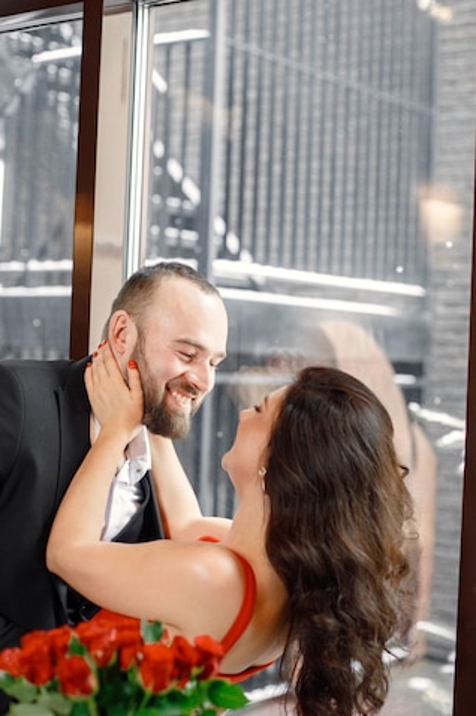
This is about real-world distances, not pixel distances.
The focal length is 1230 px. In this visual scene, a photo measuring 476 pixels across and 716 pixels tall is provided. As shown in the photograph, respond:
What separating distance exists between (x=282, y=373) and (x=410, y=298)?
384 millimetres

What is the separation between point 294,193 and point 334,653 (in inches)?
47.1

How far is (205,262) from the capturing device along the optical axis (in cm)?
299

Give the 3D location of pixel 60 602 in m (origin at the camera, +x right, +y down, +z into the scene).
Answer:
(-0.32, 0.44, 2.22)

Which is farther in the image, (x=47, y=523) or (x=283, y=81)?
(x=283, y=81)

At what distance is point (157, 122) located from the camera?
3.10 metres

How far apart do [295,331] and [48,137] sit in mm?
999

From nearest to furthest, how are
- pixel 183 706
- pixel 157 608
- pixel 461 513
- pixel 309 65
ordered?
pixel 183 706, pixel 157 608, pixel 461 513, pixel 309 65

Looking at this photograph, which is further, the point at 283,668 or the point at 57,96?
the point at 57,96

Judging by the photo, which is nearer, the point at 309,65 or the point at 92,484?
the point at 92,484

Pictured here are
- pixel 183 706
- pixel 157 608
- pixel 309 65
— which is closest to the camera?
pixel 183 706

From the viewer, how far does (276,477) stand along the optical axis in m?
1.99

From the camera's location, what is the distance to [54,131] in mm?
3313

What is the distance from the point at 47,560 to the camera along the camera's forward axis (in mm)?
2157

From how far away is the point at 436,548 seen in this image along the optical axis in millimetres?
2510

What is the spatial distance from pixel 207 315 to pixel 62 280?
3.42ft

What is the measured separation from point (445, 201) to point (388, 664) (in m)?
0.97

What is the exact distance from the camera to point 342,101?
275cm

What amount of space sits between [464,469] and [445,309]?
0.37m

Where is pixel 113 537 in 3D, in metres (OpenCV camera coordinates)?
(-0.24, 0.35, 2.38)

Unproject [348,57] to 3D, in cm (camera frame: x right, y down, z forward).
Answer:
(25, -67, 275)

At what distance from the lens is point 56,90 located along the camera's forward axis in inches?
130

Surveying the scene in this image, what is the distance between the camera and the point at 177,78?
306 cm
